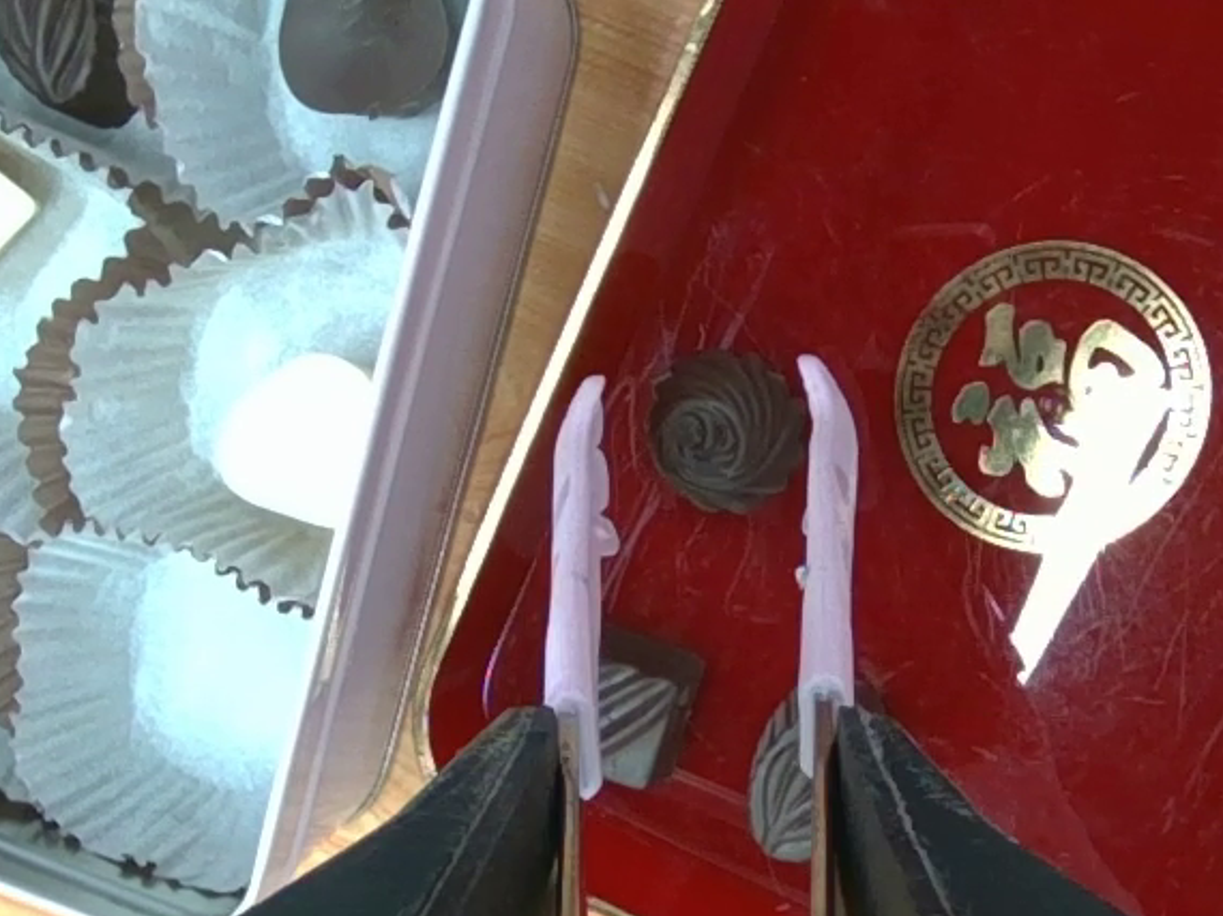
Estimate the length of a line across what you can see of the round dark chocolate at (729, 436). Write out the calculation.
True span ≈ 2.9 cm
Endpoints: (729, 352), (729, 511)
Span in pixels = 511 - 352 = 159 px
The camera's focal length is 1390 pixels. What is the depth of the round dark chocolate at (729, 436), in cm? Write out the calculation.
Depth = focal length × true span / span in pixels = 1390 × 2.9 / 159 = 25.4 cm
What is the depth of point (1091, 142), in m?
0.240
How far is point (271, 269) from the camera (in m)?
0.237
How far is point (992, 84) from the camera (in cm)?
24.0
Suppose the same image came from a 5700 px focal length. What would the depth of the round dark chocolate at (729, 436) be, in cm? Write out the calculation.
Depth = focal length × true span / span in pixels = 5700 × 2.9 / 159 = 104.0 cm
